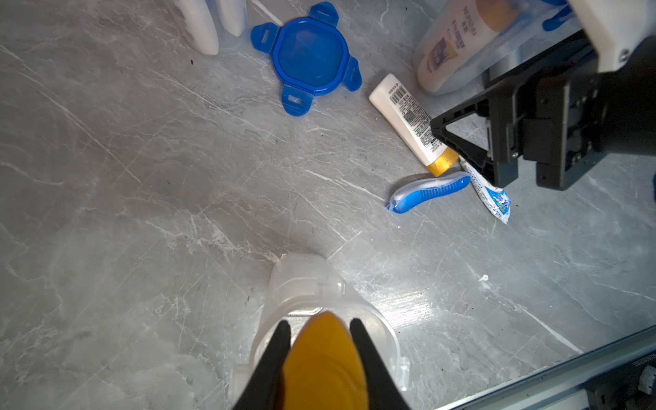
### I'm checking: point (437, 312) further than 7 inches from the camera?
Yes

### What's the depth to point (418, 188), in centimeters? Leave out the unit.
25.9

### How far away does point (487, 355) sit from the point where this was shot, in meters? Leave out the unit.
0.280

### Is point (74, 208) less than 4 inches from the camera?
No

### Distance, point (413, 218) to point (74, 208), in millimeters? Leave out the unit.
347

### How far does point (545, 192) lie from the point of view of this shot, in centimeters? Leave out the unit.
30.9

